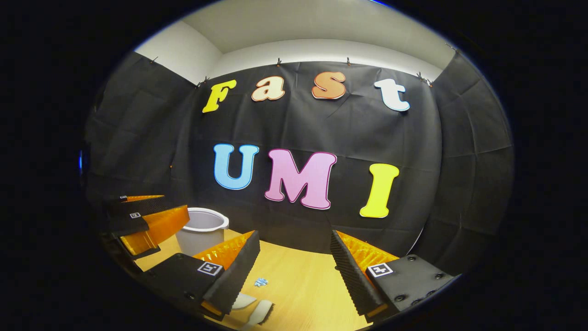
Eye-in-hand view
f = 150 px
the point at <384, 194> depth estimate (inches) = 22.1
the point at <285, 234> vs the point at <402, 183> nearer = point at <402, 183>
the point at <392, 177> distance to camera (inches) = 21.7
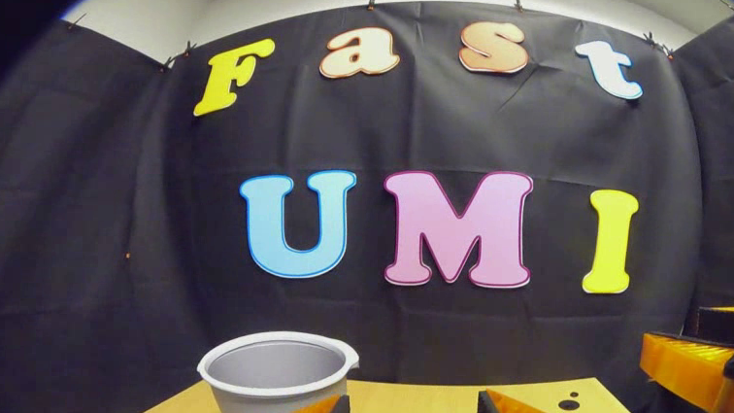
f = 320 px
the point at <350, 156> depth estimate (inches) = 25.6
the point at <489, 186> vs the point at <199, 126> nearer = point at <489, 186>
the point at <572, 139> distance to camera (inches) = 21.8
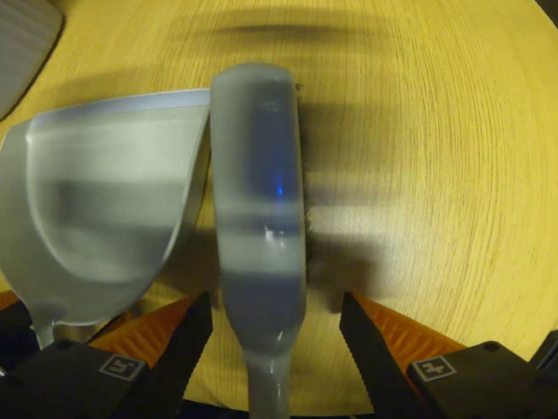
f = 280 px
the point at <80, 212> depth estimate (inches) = 6.4
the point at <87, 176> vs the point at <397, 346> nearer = point at <397, 346>
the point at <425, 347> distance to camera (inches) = 3.3
